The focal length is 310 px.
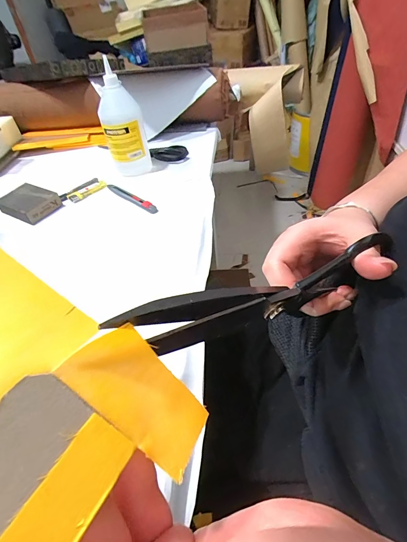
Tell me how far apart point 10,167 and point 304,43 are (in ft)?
5.519

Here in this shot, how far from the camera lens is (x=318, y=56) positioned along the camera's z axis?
4.989 ft

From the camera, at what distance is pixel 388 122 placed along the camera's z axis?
127.3 centimetres

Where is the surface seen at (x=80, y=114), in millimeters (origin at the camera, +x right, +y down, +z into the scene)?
(-315, -399, 792)

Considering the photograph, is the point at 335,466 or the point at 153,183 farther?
the point at 153,183

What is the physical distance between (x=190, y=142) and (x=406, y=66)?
1.025m

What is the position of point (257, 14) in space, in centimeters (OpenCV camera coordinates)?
(32.1, -153.6, 185.5)

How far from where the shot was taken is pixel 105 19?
2.046 metres

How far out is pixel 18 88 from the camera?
0.780 metres

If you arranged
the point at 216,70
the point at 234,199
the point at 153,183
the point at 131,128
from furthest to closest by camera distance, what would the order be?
the point at 234,199, the point at 216,70, the point at 153,183, the point at 131,128

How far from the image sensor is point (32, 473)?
0.257 feet

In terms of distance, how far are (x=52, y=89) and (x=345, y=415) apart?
89.5 centimetres

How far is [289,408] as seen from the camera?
333 millimetres

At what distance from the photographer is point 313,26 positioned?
66.18 inches

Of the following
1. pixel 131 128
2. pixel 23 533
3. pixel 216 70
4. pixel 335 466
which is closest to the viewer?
pixel 23 533

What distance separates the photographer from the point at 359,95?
4.558ft

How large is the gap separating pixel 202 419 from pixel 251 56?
2.461m

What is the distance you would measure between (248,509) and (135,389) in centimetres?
6.7

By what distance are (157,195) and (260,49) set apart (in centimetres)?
191.2

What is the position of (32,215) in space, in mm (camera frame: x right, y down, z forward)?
(-290, -95, 528)

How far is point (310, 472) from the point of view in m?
0.284

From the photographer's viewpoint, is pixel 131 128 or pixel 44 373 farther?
pixel 131 128

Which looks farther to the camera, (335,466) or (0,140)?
(0,140)
